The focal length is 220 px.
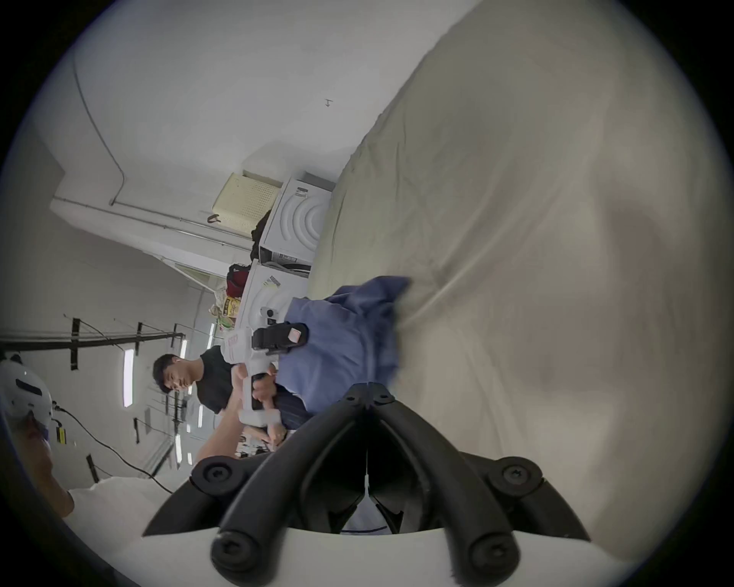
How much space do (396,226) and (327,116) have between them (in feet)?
3.571

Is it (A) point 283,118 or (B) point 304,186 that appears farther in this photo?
(B) point 304,186

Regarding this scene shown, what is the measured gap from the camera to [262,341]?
1.046 ft

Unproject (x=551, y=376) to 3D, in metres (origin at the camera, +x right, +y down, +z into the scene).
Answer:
(0.105, 0.047, 0.089)

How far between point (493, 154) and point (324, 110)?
1172 mm

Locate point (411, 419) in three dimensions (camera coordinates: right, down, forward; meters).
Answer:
(0.017, 0.048, 0.073)

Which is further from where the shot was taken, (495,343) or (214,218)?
(214,218)

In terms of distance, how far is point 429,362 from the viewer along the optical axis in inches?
7.41

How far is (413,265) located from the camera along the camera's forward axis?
0.833ft

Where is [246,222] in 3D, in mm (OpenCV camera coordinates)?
(-884, -524, 1377)

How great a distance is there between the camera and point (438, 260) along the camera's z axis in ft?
0.692

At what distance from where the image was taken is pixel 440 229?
0.714 ft

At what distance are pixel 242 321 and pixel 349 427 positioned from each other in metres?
1.209

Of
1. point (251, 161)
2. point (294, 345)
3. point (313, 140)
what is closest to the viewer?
point (294, 345)

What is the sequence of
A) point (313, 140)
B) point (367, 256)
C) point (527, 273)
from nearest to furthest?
point (527, 273) < point (367, 256) < point (313, 140)

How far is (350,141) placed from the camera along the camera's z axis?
3.557ft

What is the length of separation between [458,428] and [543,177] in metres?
0.199

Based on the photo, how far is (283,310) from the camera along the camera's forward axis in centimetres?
116.7

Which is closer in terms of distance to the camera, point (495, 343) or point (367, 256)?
point (495, 343)

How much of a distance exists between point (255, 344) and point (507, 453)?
353 millimetres

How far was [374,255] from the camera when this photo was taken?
0.373 m

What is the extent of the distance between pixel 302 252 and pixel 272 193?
0.666 meters

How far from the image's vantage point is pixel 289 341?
0.301 meters
